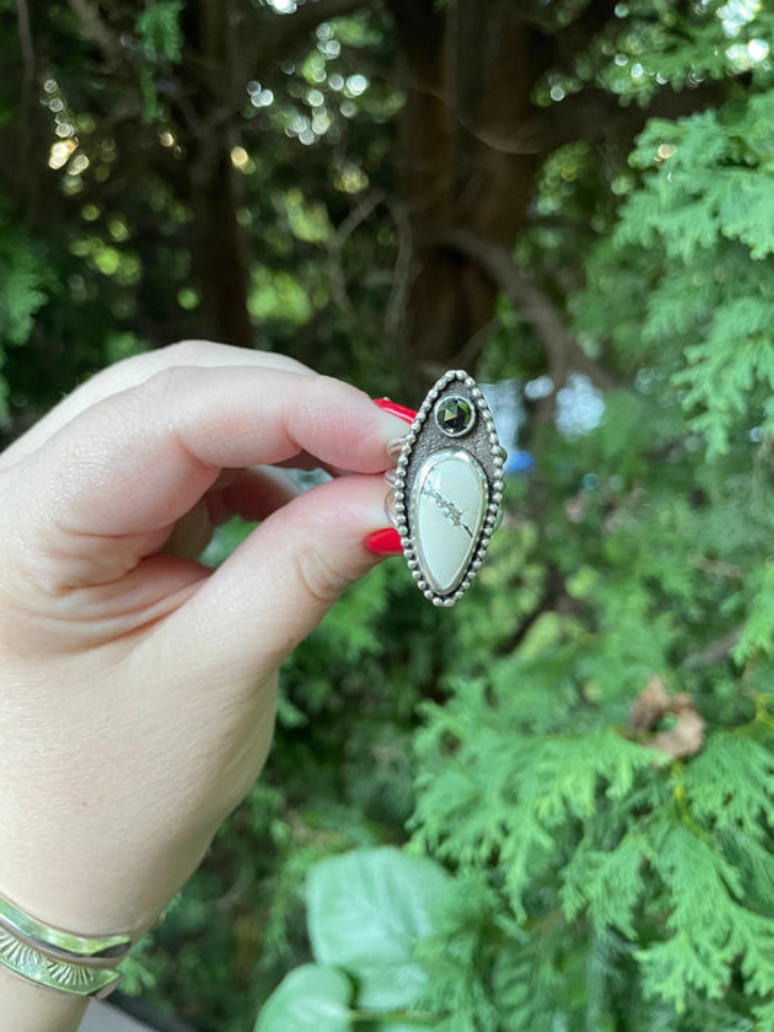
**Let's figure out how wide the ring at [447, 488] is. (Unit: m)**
0.017

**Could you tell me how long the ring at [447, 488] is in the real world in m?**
0.039

